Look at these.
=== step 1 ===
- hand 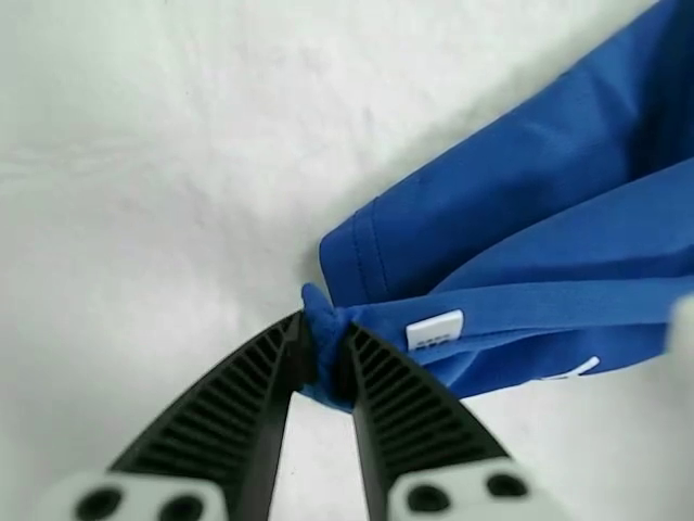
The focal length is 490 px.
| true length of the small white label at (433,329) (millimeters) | 17 |
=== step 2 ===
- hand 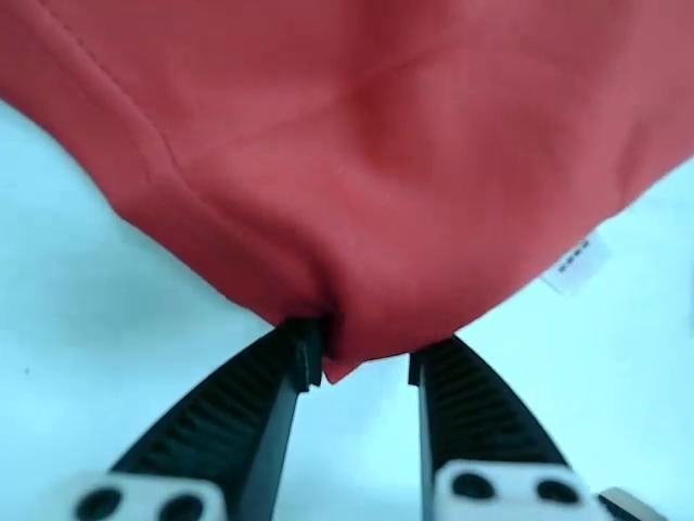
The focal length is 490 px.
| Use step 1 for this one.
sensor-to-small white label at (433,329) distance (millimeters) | 140 |
